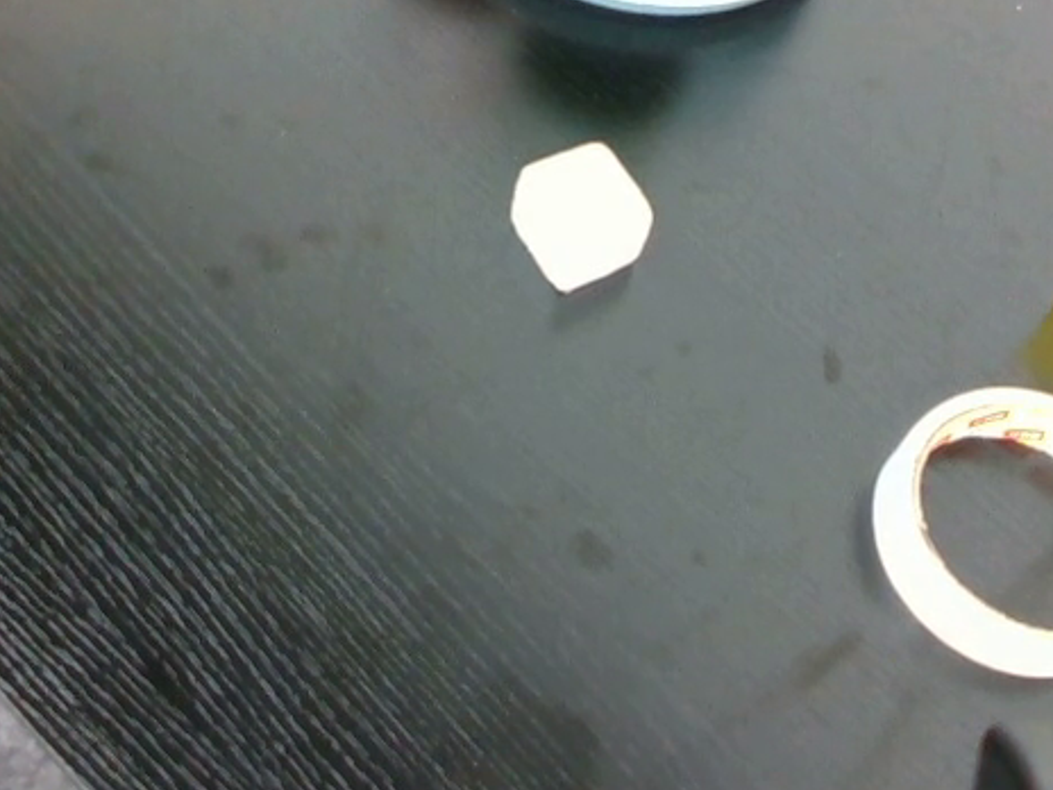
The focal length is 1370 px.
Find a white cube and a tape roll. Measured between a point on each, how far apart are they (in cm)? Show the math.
White cube: pixel (579, 216), depth ≈ 45.4 cm
Tape roll: pixel (1026, 532), depth ≈ 44.9 cm
Difference in the image plane ≈ 17.9 cm
Depth difference = 45.4 - 44.9 = 0.5 cm
Total distance = √(difference in the image plane² + depth difference²) = √(17.9² + 0.5²) = 17.9 cm
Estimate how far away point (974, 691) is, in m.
0.42
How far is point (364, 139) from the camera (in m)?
0.48
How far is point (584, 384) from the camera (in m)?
0.45
